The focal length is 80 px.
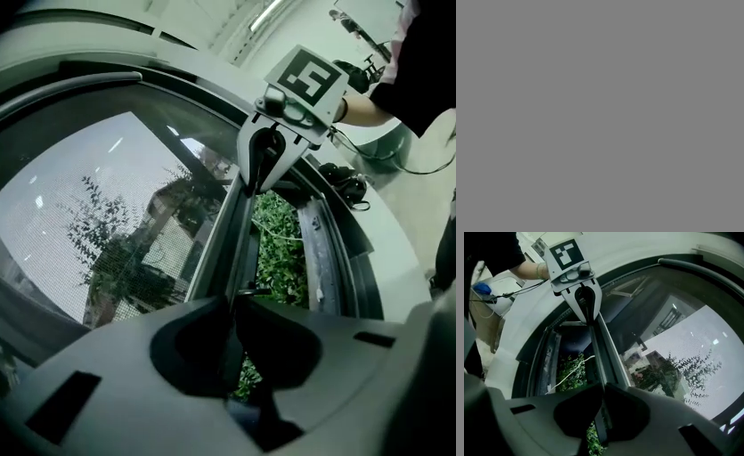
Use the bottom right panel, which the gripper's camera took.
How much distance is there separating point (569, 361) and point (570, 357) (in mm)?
51

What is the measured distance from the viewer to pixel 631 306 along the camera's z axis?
418 millimetres

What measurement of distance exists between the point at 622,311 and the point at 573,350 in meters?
0.526

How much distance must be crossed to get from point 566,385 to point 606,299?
58.9cm

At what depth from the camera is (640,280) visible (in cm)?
31.5

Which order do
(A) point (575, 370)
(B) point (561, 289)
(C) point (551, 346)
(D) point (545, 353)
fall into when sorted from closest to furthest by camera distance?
(B) point (561, 289)
(D) point (545, 353)
(C) point (551, 346)
(A) point (575, 370)

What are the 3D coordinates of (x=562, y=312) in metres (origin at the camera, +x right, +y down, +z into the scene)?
(-0.232, -0.181, 0.384)

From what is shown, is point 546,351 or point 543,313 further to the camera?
point 543,313

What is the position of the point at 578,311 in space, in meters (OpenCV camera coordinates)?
(-0.062, -0.078, 0.169)

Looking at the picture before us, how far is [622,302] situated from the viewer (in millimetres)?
401

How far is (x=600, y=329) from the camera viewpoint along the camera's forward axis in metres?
0.172

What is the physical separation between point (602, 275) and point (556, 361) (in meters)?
0.508

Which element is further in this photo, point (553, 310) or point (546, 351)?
point (553, 310)

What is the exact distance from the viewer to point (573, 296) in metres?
0.151

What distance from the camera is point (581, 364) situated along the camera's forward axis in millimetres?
696

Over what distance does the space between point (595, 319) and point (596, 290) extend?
7.5 centimetres

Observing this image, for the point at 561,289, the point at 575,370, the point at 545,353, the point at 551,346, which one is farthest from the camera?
the point at 575,370

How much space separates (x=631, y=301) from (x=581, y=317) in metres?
0.358

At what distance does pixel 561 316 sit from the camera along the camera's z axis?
1.216ft

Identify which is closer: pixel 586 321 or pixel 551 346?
pixel 586 321

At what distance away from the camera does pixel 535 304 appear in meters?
0.331

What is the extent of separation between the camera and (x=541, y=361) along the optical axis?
27.1cm

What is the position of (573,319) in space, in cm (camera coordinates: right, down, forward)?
(-17.7, -14.1, 41.6)
